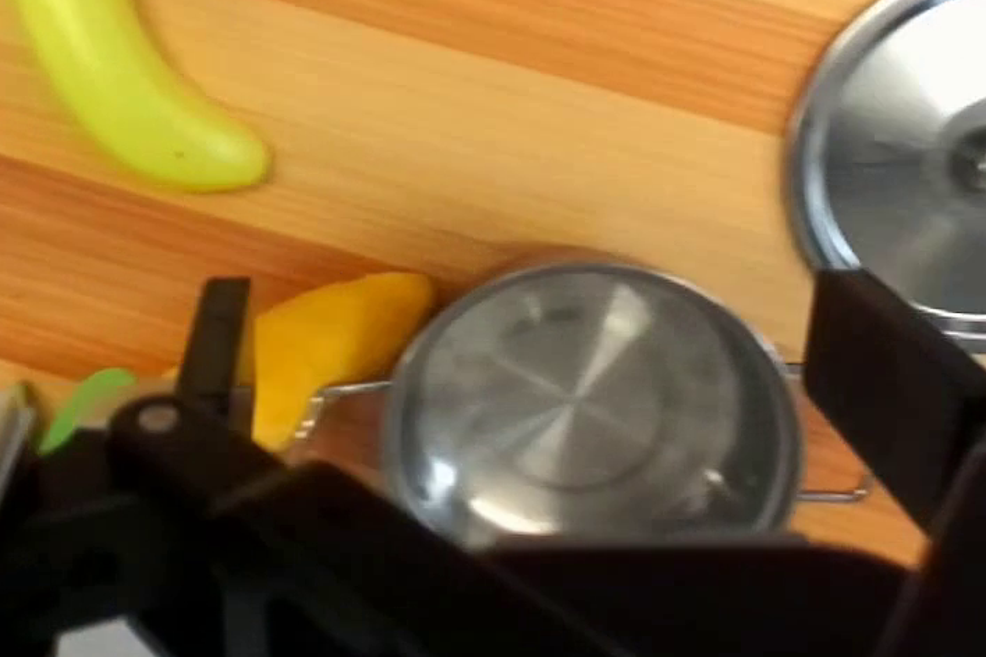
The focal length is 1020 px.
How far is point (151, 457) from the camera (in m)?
0.107
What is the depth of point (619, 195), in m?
0.262
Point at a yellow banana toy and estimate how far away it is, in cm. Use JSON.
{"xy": [91, 9], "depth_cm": 24.1}
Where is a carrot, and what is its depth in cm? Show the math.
Pixel: (337, 327)
Endpoints: (297, 295), (360, 382)
Apparent span = √((360 − 297)² + (382 − 295)²) = 107 px
True span ≈ 2.7 cm
Depth = focal length × true span / apparent span = 1020 × 2.7 / 107 = 25.7 cm
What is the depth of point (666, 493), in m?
0.259
